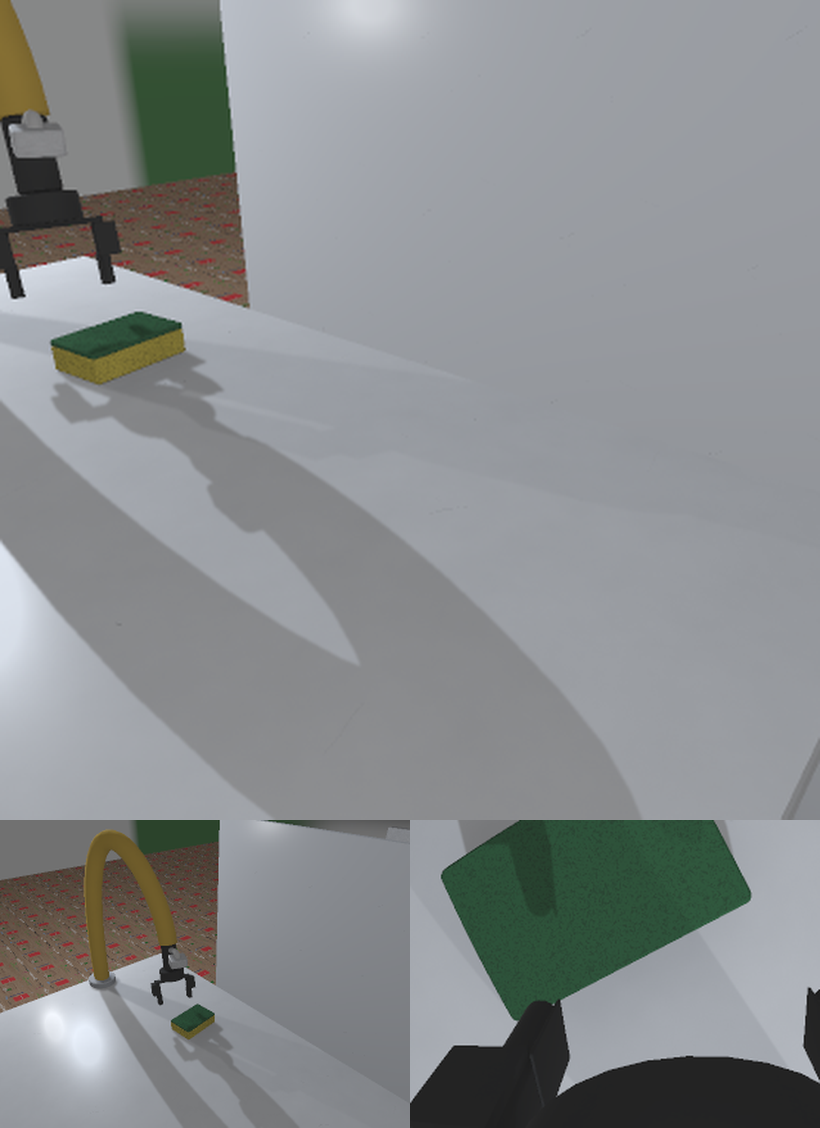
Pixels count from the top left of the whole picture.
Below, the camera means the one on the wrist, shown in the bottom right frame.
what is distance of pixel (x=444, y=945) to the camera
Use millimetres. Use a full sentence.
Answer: The estimated depth of pixel (x=444, y=945) from the camera is 227 mm.
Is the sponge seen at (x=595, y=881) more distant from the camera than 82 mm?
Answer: Yes.
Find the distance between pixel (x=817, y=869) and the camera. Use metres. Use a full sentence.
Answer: Relative to the camera, pixel (x=817, y=869) sits at a depth of 0.19 m.
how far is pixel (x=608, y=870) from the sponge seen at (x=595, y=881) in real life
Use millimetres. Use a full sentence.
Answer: The vector from the sponge seen at (x=595, y=881) to pixel (x=608, y=870) has a length of 7 mm.
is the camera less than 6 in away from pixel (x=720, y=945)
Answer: No.
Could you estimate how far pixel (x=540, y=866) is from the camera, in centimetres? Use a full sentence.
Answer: The range from the camera to pixel (x=540, y=866) is 18 cm.
